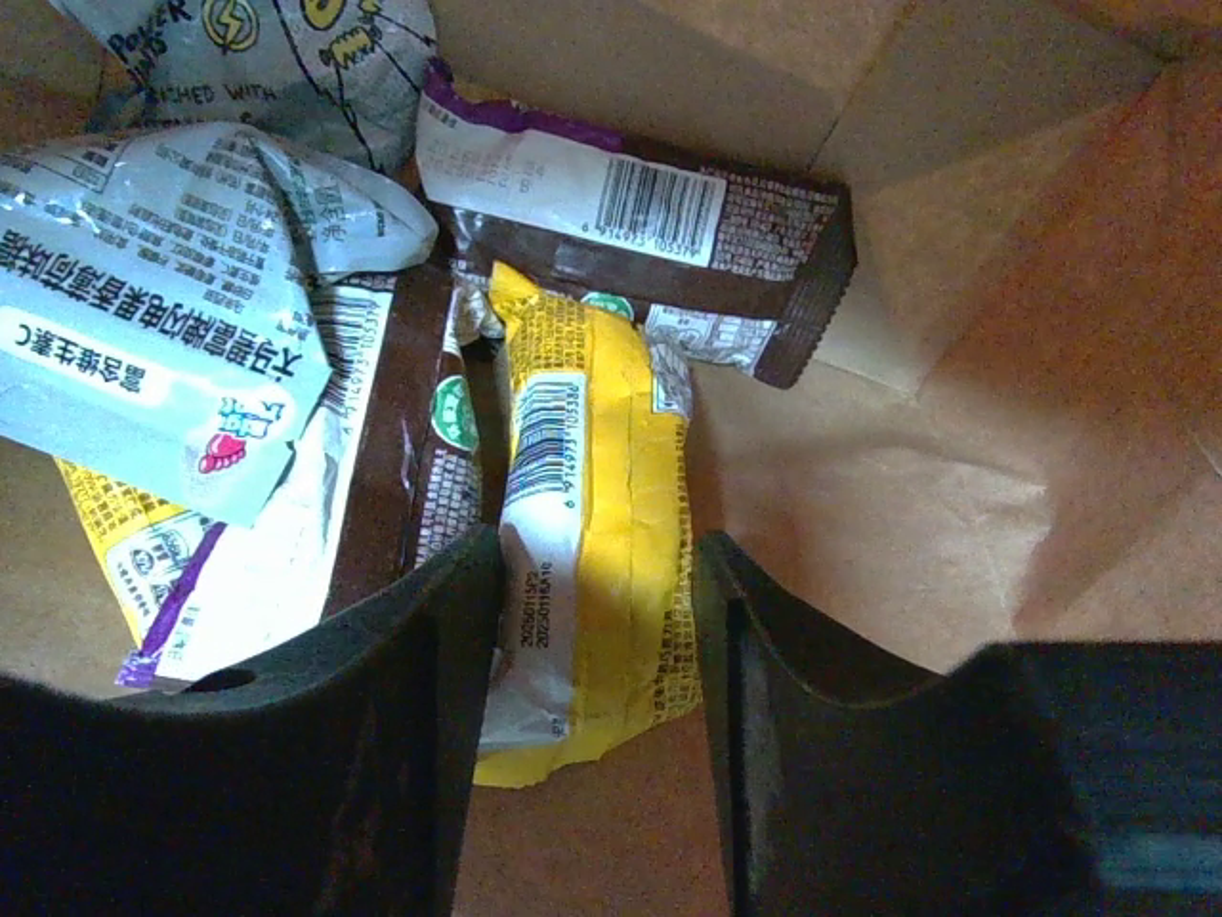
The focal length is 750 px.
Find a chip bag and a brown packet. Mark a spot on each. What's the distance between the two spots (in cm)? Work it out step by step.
Chip bag: at (596, 667), depth: about 13.8 cm
Brown packet: at (608, 218), depth: about 18.9 cm
Difference in the image plane: about 9.9 cm
Depth difference = 18.9 - 13.8 = 5.1 cm
Total distance = sqrt(difference in the image plane^2 + depth difference^2) = sqrt(9.9^2 + 5.1^2) = 11.1 cm
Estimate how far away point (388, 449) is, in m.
0.15
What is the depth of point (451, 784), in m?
0.11
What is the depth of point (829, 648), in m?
0.08
